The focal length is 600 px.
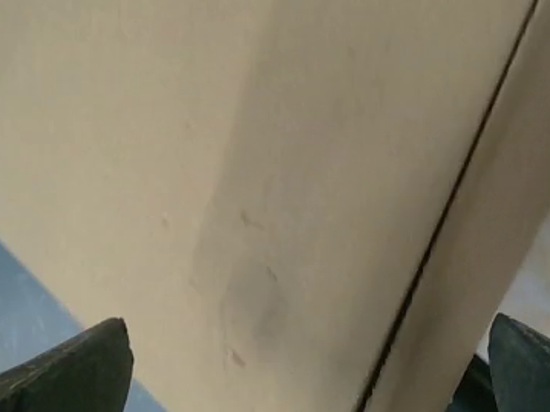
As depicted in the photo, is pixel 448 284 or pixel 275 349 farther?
pixel 275 349

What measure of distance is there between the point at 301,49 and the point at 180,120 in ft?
0.153

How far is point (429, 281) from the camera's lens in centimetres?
12.7

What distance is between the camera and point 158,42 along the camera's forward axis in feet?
0.570

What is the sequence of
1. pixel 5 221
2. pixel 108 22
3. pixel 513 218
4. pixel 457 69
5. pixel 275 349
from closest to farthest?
pixel 457 69 < pixel 513 218 < pixel 275 349 < pixel 108 22 < pixel 5 221

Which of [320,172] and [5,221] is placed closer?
[320,172]

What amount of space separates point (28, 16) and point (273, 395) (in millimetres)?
154

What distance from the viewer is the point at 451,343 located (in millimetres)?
147

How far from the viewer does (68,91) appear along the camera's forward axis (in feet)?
0.681

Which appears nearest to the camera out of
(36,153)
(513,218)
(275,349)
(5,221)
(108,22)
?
(513,218)

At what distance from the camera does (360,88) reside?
13.1 cm

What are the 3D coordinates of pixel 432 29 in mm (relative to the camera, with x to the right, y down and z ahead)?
(31, -35, 118)

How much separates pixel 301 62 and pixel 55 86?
0.351ft

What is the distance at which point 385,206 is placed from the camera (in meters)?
0.130

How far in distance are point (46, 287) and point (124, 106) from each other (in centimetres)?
9.0

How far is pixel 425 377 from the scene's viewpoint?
146mm

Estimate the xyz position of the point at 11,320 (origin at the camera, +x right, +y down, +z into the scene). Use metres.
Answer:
(-0.206, 0.091, 0.482)

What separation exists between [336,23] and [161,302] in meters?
0.103

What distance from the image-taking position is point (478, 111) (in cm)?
11.3

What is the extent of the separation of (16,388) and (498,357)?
0.102 metres

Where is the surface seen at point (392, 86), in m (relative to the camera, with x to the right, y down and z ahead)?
(0.025, -0.025, 0.125)

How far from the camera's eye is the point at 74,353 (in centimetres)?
11.5

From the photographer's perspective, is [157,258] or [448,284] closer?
[448,284]
